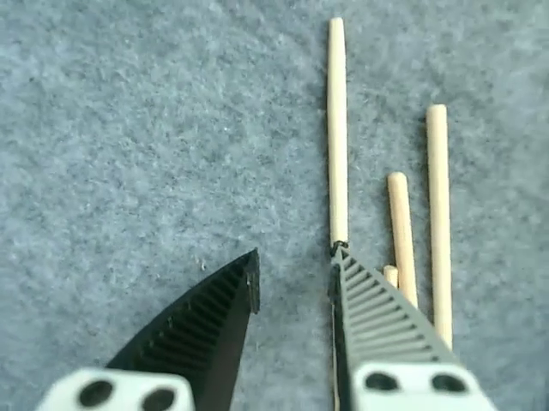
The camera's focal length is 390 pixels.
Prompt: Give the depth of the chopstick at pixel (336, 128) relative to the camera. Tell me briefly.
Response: 118 millimetres.

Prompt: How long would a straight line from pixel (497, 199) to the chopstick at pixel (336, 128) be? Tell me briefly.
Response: Around 58 millimetres, point to point.

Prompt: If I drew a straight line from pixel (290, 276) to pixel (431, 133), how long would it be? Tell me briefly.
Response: ~63 millimetres

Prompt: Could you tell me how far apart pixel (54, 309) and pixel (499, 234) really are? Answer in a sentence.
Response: They're about 151 millimetres apart.

